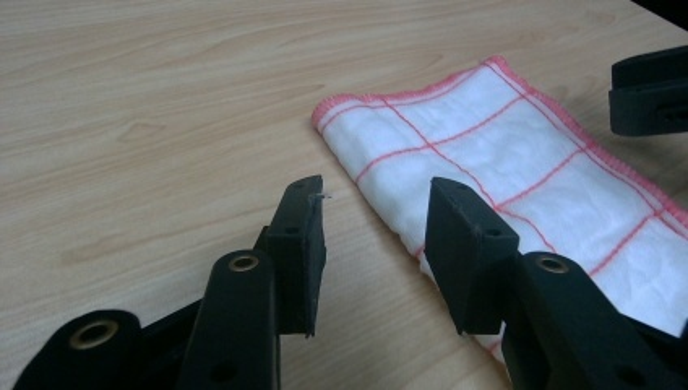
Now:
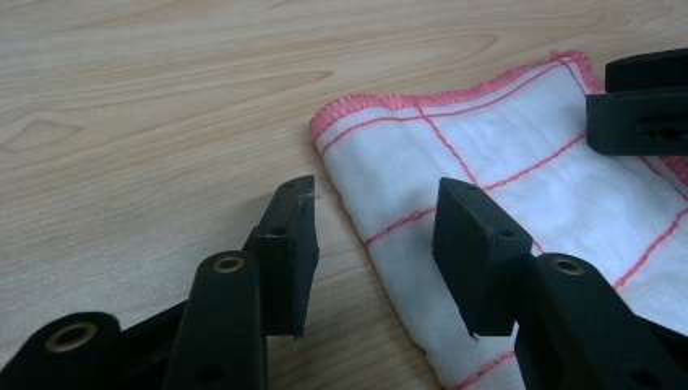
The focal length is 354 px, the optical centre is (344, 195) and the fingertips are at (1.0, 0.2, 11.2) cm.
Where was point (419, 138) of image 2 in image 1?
[386, 117]
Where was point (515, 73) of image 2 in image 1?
[453, 77]
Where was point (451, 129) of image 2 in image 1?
[408, 111]
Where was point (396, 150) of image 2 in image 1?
[371, 124]
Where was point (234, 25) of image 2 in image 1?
[254, 60]
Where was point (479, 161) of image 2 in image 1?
[428, 128]
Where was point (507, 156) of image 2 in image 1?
[447, 126]
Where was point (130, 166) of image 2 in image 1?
[198, 146]
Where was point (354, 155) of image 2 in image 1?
[343, 129]
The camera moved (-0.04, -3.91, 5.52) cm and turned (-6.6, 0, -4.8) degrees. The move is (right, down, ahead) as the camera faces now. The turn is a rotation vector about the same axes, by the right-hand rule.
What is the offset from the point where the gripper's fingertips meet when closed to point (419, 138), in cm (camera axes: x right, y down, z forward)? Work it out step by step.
In image 1: (386, 117)
Lens distortion: small
Corrected for the turn = (386, 117) rotated by (6.6, 0, 4.8) degrees = (396, 77)
Parallax in y = 77 − 138 = -61 px
Pixels from centre = 77 − 195 = -118 px
Depth = (focal length × move down − pixels from centre × move ahead) ÷ parallax = (354 × (-3.91) − (-118) × 5.52) ÷ (-61) = (-1384.14 − (-651.36)) ÷ (-61) = -732.78 ÷ (-61) = 12.0 cm
Right of the camera = (x − centre x) × depth ÷ focal length = (419 − 344) × 12.0 ÷ 354 = 2.5 cm
Down from the camera = (y − centre y) × depth ÷ focal length = (138 − 195) × 12.0 ÷ 354 = -1.9 cm
Offset = (right, down, depth) − fingertips = (2.5, -1.9, 12.0) − (1.0, 0.2, 11.2) = (1.5, -2.1, 0.8) cm
If I closed now, would that point be between the fingertips? maybe
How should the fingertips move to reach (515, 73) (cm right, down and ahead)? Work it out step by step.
In image 1: (453, 77)
Lens distortion: small
Corrected for the turn = (453, 77) rotated by (6.6, 0, 4.8) degrees = (470, 40)
Parallax in x = 470 − 515 = -45 px
Pixels from centre = 470 − 344 = 126 px
Depth = (focal length × move right − pixels from centre × move ahead) ÷ parallax = (354 × (-0.04) − 126 × 5.52) ÷ (-45) = (-14.16 − 695.52) ÷ (-45) = -709.68 ÷ (-45) = 15.8 cm
Right of the camera = (x − centre x) × depth ÷ focal length = (515 − 344) × 15.8 ÷ 354 = 7.6 cm
Down from the camera = (y − centre y) × depth ÷ focal length = (73 − 195) × 15.8 ÷ 354 = -5.4 cm
Offset = (right, down, depth) − fingertips = (7.6, -5.4, 15.8) − (1.0, 0.2, 11.2) = (6.6, -5.6, 4.6) cm
If I closed now, would that point be between the fingertips? no
